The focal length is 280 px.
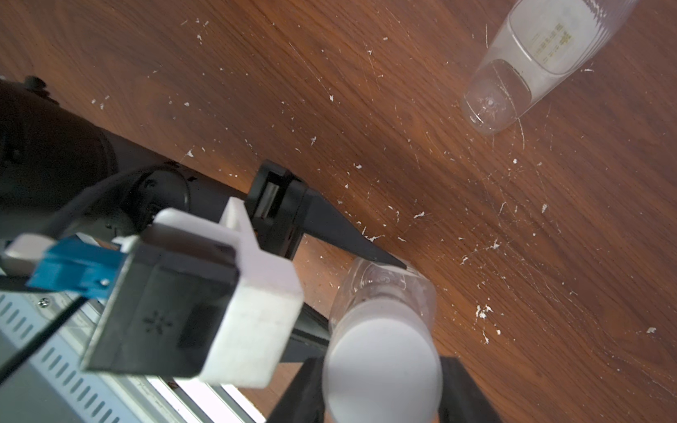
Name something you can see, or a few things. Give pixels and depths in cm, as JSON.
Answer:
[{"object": "white bottle cap", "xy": [382, 377], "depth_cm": 8.2}]

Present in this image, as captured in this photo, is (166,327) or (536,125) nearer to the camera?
(166,327)

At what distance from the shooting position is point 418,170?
12.04 inches

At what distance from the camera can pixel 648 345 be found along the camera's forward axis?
0.855 feet

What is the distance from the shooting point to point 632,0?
13.8cm

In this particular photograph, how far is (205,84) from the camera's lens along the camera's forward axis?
0.341 metres

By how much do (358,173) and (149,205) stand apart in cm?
19.9

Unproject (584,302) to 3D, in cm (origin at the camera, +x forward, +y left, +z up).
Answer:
(27.2, -27.2, -9.4)

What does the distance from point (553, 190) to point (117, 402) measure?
0.513 meters

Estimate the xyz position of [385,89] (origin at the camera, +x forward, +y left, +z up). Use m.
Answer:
(0.320, -0.057, 0.133)

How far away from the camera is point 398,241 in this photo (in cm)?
29.9

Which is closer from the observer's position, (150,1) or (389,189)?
(389,189)

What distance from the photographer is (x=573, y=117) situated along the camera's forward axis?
295 millimetres

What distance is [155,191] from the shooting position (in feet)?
0.536

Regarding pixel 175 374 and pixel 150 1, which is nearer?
pixel 175 374

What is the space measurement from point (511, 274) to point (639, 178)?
0.615 ft

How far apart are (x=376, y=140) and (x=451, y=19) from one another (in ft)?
0.553

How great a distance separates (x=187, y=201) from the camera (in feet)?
0.540
